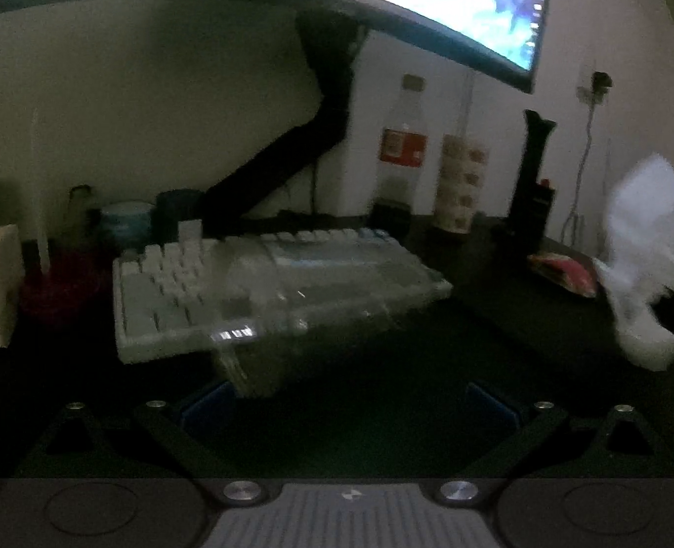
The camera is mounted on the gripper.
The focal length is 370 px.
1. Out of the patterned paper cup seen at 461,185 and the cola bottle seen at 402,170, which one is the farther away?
patterned paper cup
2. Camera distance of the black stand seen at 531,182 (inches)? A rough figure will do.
25
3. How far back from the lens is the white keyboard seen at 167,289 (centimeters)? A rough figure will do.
26
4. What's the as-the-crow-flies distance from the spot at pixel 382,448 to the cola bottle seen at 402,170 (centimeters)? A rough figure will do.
38
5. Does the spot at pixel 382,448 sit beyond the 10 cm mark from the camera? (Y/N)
Y
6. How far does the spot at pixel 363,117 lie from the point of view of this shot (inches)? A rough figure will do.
22
